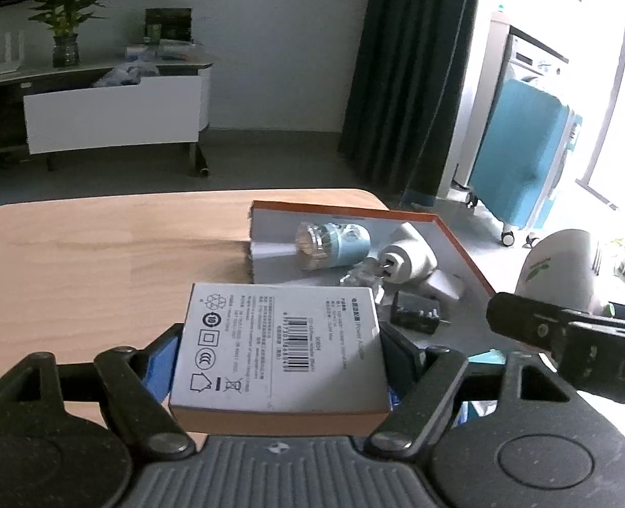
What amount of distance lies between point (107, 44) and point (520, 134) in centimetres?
160.8

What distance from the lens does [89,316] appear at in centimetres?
26.3

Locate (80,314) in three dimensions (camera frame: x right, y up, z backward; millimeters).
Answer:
(-186, -50, -262)

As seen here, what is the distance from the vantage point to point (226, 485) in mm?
50

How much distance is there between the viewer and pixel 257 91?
150.0cm

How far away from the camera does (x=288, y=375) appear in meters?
0.13

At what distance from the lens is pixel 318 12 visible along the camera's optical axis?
1.35 metres

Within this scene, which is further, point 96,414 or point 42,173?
point 42,173

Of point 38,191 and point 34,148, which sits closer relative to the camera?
point 34,148

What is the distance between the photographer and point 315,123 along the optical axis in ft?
5.51

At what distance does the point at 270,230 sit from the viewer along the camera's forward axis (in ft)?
1.29

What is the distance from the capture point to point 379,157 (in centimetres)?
141.9

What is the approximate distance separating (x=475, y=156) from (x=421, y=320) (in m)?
1.48

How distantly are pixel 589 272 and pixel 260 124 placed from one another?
159.9 cm

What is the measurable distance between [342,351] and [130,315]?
20.9 cm

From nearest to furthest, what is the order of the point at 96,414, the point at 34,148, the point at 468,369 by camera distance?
1. the point at 468,369
2. the point at 96,414
3. the point at 34,148

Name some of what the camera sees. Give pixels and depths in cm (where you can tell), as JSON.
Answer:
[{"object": "orange-rimmed tray", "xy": [459, 247]}, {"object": "white carton", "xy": [283, 344], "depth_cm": 13.6}, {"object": "counter", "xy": [80, 263], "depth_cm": 31.1}]

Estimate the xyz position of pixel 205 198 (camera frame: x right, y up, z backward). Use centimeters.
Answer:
(-13.2, 6.9, -45.0)
